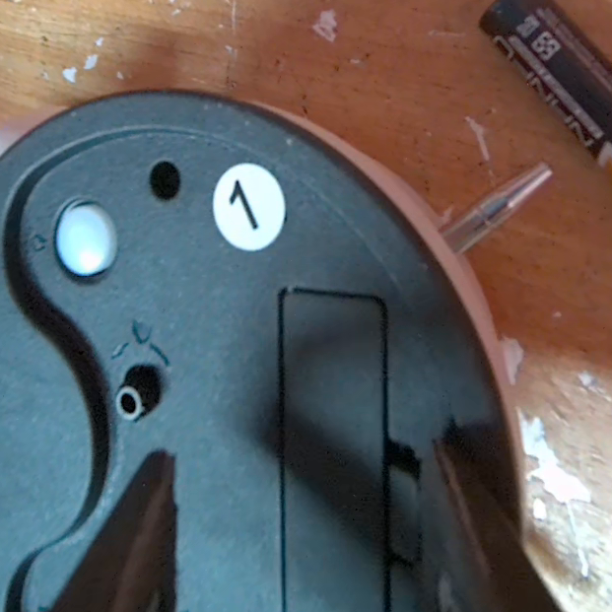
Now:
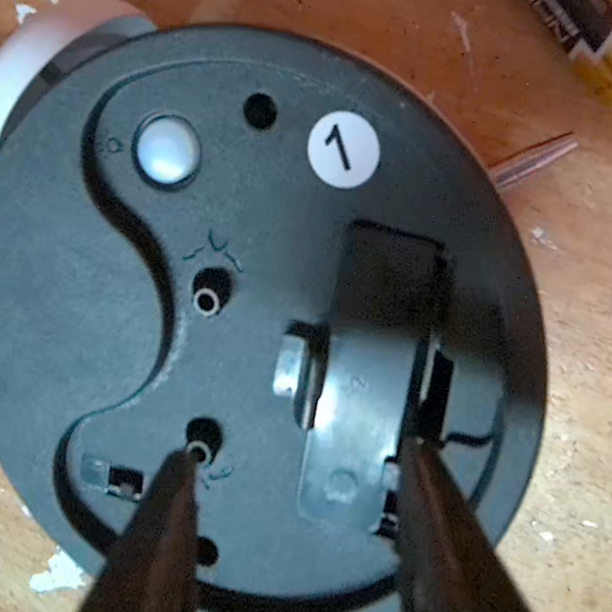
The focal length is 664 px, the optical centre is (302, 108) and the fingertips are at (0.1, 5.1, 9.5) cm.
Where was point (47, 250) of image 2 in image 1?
out of view
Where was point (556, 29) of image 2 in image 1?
[578, 131]
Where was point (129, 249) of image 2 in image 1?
[53, 353]
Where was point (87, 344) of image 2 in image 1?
[23, 468]
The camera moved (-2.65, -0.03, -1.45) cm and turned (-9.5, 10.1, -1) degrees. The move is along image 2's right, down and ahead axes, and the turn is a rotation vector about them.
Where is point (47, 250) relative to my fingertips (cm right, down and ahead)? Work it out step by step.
In image 1: out of view, so can't triangulate
Depth by eye ≈ 12.8 cm
Right of the camera = (x − centre x) × depth ÷ focal length = (47 − 302) × 12.8 ÷ 664 = -4.9 cm
Down from the camera = (y − centre y) × depth ÷ focal length = (250 − 108) × 12.8 ÷ 664 = 2.7 cm
Offset = (right, down, depth) − fingertips = (-4.9, 2.7, 12.8) − (0.1, 5.1, 9.5) = (-5.0, -2.4, 3.3) cm
Between the fingers? no
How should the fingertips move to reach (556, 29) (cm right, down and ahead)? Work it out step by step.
In image 1: (578, 131)
Lens distortion: small
With the camera's turn undone = (578, 131) rotated by (9.5, -10.1, 1) degrees = (451, 25)
Disparity in x = 451 − 556 = -105 px
Pixels from centre = 451 − 302 = 149 px
Depth = (focal length × move right − pixels from centre × move ahead) ÷ disparity = (664 × (-2.65) − 149 × (-1.45)) ÷ (-105) = (-1759.6 − (-216.05)) ÷ (-105) = -1543.55 ÷ (-105) = 14.7 cm
Right of the camera ≈ 5.6 cm
Down from the camera ≈ -1.6 cm
Offset = (right, down, depth) − fingertips = (5.6, -1.6, 14.7) − (0.1, 5.1, 9.5) = (5.5, -6.7, 5.2) cm
Between the fingers? no
